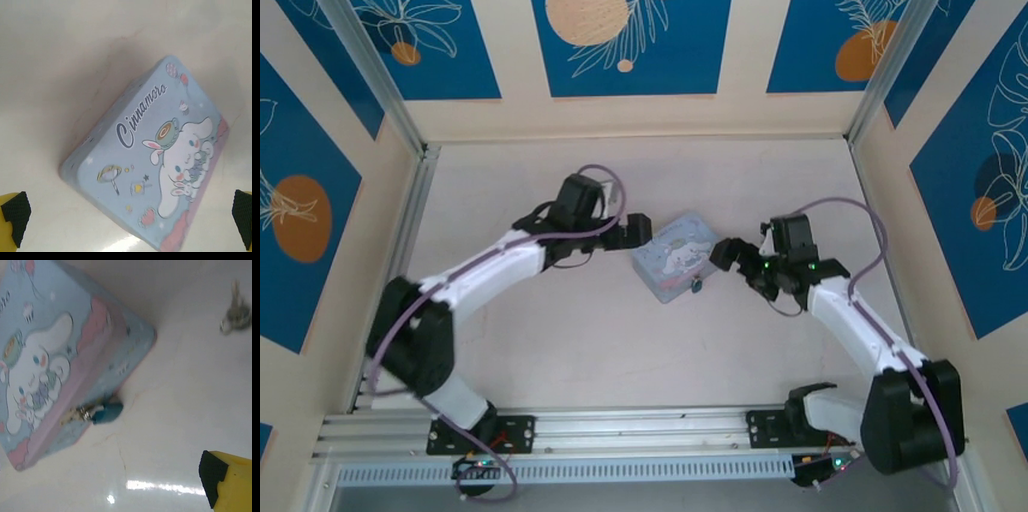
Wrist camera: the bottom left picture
Would the gripper still be short of the keys at 236,315 after advancing 0.13 m in the direction it points? Reply YES or NO.
NO
Relative to my fingertips, how far to the side is the keys at 236,315 in m? Roughly is fine. Just the number. Use signs: + is right.
0.10
Measure how far the keys at 236,315 sits above or below the gripper's centerline in the wrist view. (Unit: m) Roughly is fine. Just the number. Use signs: + is down.
-0.05
How far is the padlock at 107,411 beyond where the jaws currently end, along the gripper axis in m? Roughly is fine. Just the number.
0.09
Are you pointing at the padlock at 107,411 closely enough that the miss is under 0.02 m? Reply YES or NO.
NO
